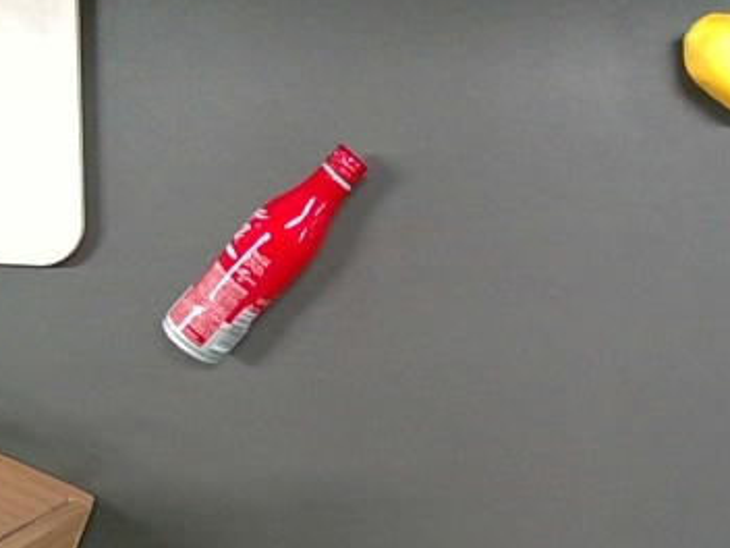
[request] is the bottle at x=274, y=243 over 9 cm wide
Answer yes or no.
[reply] No
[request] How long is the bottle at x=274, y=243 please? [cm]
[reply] 18.7
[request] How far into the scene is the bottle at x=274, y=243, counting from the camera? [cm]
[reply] 56.6
